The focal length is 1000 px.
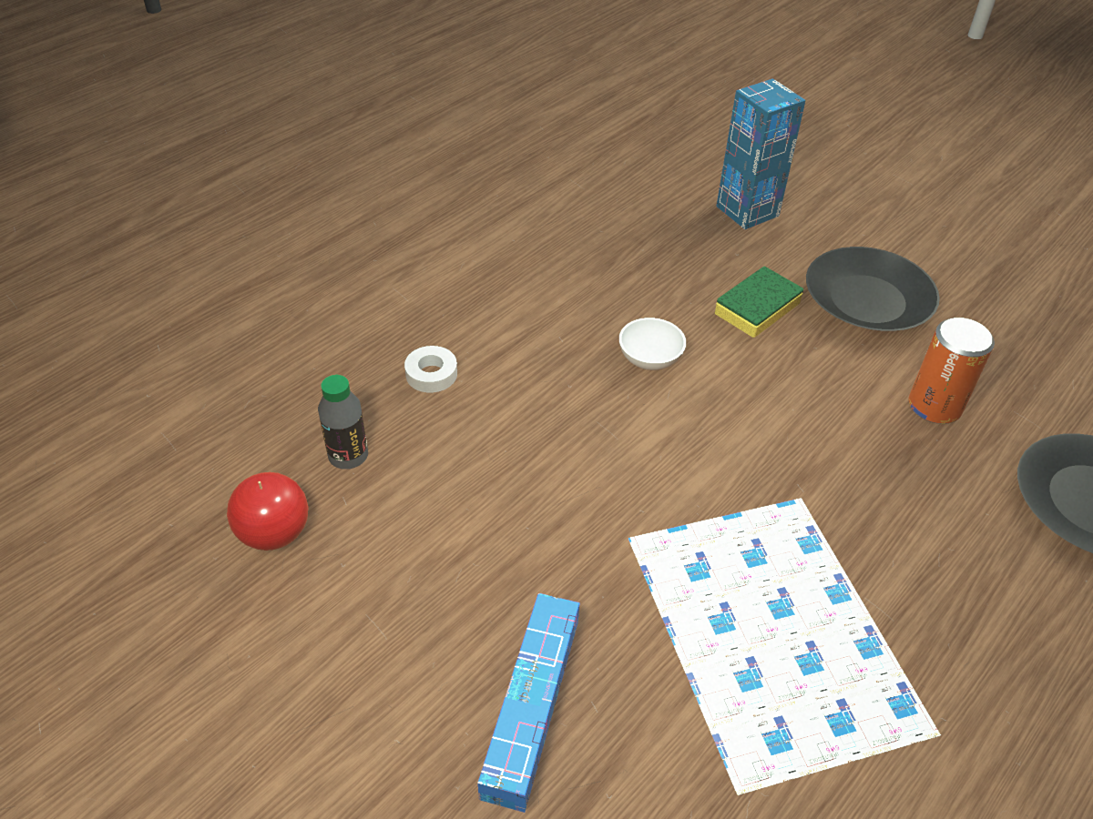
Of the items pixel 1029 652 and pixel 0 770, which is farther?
pixel 1029 652

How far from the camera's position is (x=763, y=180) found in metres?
1.445

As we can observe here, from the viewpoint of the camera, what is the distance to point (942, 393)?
1193 millimetres

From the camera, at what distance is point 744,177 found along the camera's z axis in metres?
1.451

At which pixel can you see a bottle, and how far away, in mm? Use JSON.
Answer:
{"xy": [342, 423], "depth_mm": 1108}

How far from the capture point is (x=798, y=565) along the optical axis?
1.083 metres

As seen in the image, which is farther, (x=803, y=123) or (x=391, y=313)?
(x=803, y=123)

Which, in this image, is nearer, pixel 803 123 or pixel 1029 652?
pixel 1029 652

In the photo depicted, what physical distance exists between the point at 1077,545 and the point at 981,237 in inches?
22.81

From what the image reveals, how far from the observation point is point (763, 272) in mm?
1385

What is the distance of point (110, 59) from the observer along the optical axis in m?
1.812

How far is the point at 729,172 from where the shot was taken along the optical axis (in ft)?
4.847

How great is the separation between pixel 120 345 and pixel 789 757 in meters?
0.951

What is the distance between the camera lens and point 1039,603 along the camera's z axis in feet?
3.466

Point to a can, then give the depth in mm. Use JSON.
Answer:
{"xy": [950, 369], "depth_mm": 1166}

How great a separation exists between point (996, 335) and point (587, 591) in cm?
69.7

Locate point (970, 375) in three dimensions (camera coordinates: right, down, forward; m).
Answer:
(0.494, -0.040, 1.167)

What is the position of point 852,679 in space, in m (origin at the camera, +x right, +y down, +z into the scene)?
(0.302, 0.267, 0.991)

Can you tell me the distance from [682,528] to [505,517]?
19.8 centimetres
